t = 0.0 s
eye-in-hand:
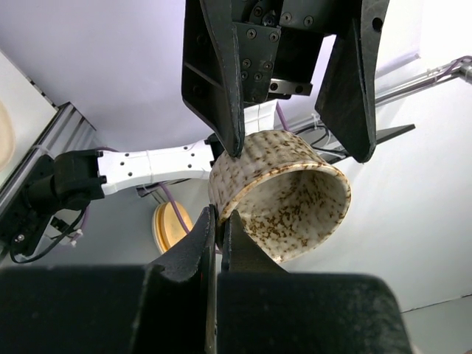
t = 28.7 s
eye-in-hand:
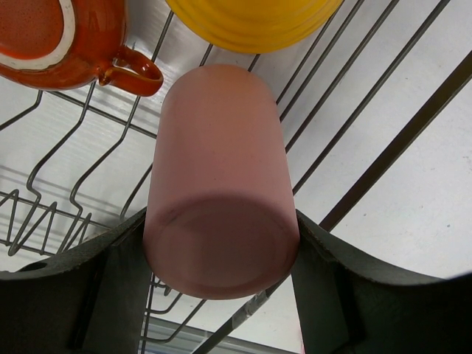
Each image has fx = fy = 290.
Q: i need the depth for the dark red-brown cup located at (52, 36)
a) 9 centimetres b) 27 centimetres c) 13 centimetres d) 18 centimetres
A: c
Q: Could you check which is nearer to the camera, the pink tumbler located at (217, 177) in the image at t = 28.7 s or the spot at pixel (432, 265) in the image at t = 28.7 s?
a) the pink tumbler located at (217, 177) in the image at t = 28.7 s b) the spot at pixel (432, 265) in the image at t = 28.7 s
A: a
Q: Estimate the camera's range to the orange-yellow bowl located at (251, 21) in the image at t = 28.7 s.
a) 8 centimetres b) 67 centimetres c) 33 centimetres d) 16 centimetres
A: d
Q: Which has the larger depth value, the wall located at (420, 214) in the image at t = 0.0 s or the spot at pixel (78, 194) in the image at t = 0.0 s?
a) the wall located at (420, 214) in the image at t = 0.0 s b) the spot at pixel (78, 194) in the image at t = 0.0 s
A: a
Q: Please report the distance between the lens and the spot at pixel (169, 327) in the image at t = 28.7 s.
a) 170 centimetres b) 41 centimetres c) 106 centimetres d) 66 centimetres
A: b
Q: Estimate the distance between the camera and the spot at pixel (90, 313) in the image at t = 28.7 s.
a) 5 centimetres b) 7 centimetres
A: b
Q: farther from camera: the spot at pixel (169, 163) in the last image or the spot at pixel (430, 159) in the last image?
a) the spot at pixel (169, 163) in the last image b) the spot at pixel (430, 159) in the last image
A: b
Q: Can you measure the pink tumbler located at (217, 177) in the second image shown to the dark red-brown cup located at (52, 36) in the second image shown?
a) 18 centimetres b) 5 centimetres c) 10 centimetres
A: c
